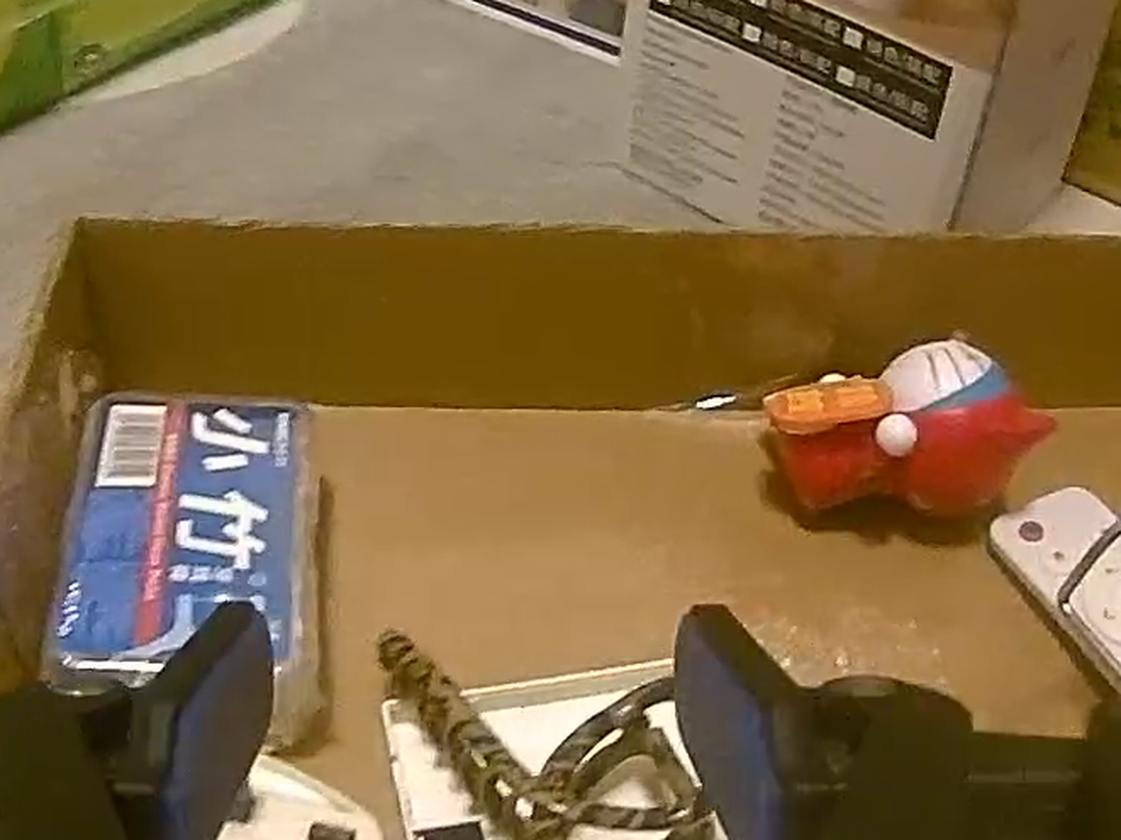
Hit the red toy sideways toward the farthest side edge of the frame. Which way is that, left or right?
left
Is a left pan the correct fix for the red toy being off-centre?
no
